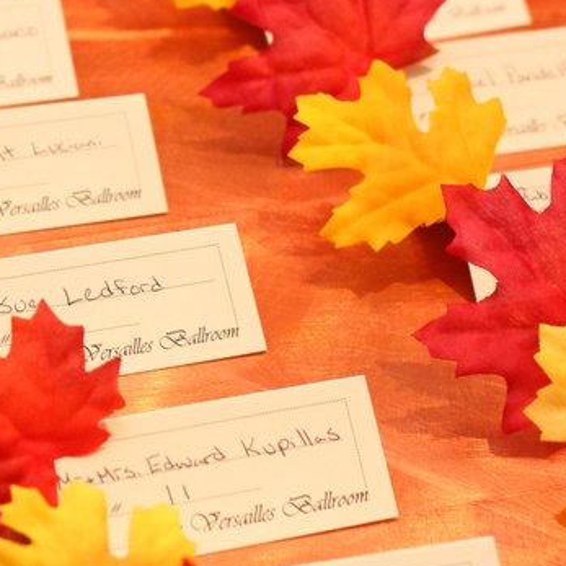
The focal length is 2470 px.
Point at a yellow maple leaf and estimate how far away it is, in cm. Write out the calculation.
Pixel: (397, 150)
Opposite edges: (304, 167), (503, 113)
Span in pixels = sqrt((503 - 304)^2 + (167 - 113)^2) = 206 px
Physical span: about 5.5 cm
Distance from the camera = focal length * physical span / span in pixels = 2470 * 5.5 / 206 = 65.9 cm
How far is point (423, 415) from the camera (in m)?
0.64
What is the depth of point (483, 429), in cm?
63.9
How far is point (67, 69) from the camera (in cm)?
69.5
